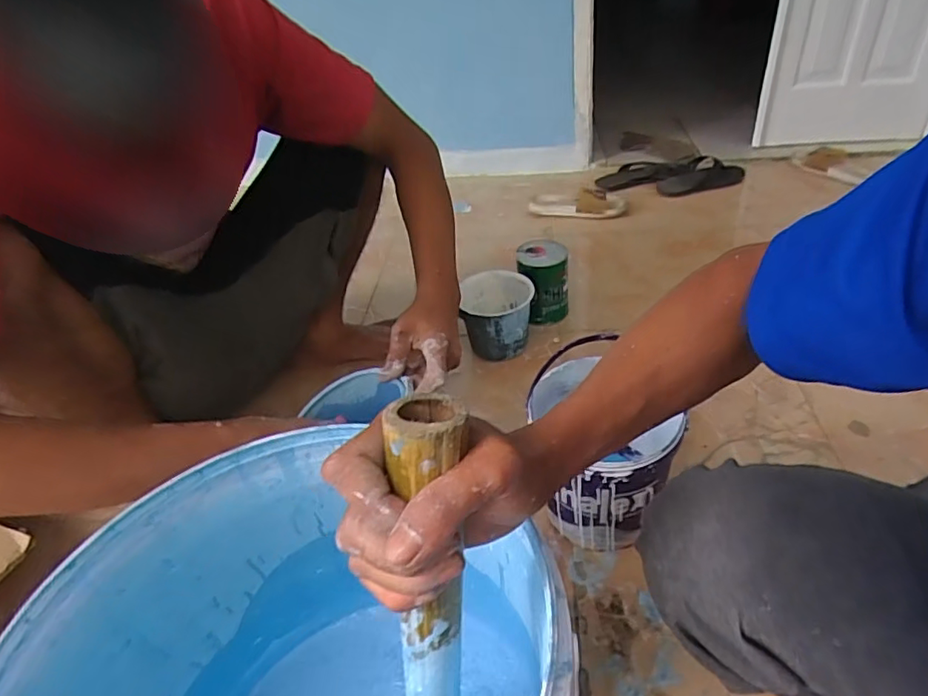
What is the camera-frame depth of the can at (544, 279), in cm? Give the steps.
Edge pixels: (542, 238), (542, 325)
Real span parallel to the image plane ≈ 17.3 cm
Span in the image = 325 - 238 = 87 px
Focal length ≈ 560 px
Distance from the camera = focal length × real span / span in the image = 560 × 17.3 / 87 = 111.4 cm
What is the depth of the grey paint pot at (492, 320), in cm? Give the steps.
Edge pixels: (497, 269), (497, 361)
Real span parallel to the image plane ≈ 17.2 cm
Span in the image = 361 - 269 = 92 px
Distance from the camera = focal length × real span / span in the image = 560 × 17.2 / 92 = 104.7 cm
